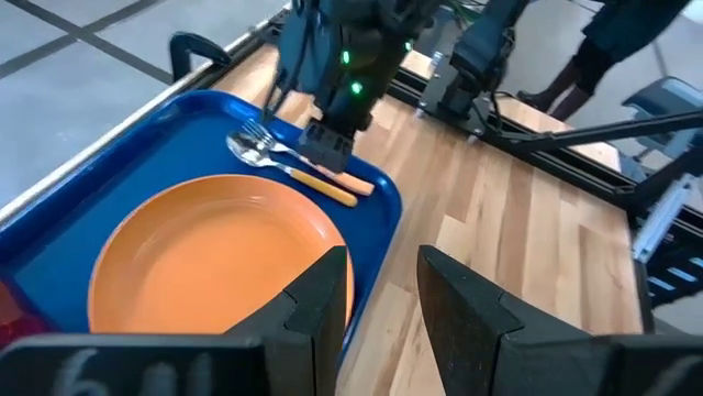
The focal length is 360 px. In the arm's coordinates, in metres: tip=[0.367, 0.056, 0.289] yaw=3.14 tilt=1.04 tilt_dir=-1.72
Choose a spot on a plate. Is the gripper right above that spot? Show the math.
Plate: at (209, 249)
Where the gripper would land: below the image
Error right in the image ≈ -0.112 m
Error up in the image ≈ 0.154 m
Image right, in the arm's axes = (cos(yaw), sin(yaw)) = (cos(3.14), sin(3.14)) = (-1.000, 0.002)
Image up, in the arm's axes = (-sin(yaw), cos(yaw)) = (-0.002, -1.000)
Move = error right * image right + error up * image up = -0.112 * (-1.000, 0.002) + 0.154 * (-0.002, -1.000) = (0.112, -0.154) m
Goal = tip + move = (0.367, 0.056) + (0.112, -0.154) = (0.479, -0.098) m
Distance to move = sqrt(0.112^2 + (-0.154)^2) = 0.190 m
Lined up (within 0.02 m)? 0.190 >= 0.02, so no
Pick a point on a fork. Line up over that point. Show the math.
Fork: at (353, 183)
Where the gripper would land: below the image
Error right in the image ≈ 0.052 m
Error up in the image ≈ 0.278 m
Image right, in the arm's axes = (cos(yaw), sin(yaw)) = (cos(3.14), sin(3.14)) = (-1.000, 0.002)
Image up, in the arm's axes = (-sin(yaw), cos(yaw)) = (-0.002, -1.000)
Move = error right * image right + error up * image up = 0.052 * (-1.000, 0.002) + 0.278 * (-0.002, -1.000) = (-0.053, -0.278) m
Goal = tip + move = (0.367, 0.056) + (-0.053, -0.278) = (0.314, -0.222) m
Distance to move = sqrt((-0.053)^2 + (-0.278)^2) = 0.283 m
Lined up to begin with (within 0.02 m)? 0.283 >= 0.02, so no
